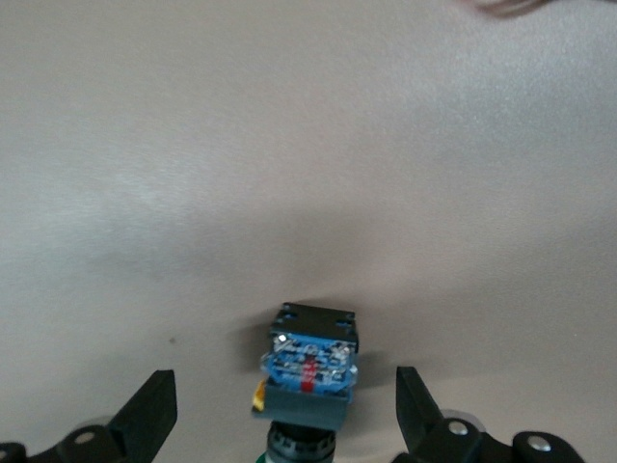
The spot at pixel <144, 418> is how far from the camera? -> 12.2 cm
Say the depth of the spot at pixel <244, 273>. -> 16.4 cm
depth from camera for the spot at pixel <540, 135> -> 14.1 cm
the depth at the spot at pixel <322, 348>? -> 14.1 cm
distance from camera to the spot at pixel <375, 202>? -> 15.2 cm
